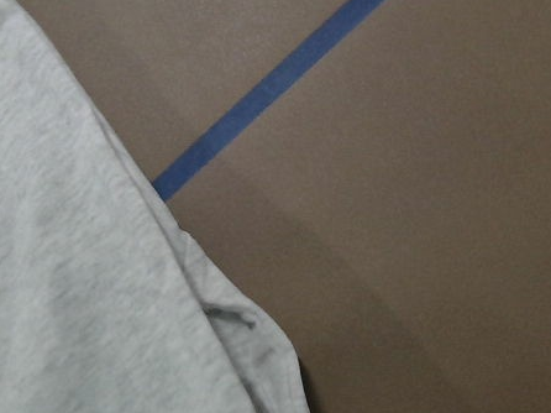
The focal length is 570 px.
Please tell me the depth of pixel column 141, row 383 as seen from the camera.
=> About 19.8 cm.
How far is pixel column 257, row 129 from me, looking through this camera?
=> 22.0 cm or so.
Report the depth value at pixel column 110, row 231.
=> It's roughly 21.0 cm from the lens.
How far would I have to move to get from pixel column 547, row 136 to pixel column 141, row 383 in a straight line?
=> ~16.5 cm
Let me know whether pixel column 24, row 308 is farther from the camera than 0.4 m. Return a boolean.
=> false
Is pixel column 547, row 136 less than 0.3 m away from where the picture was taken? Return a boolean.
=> true
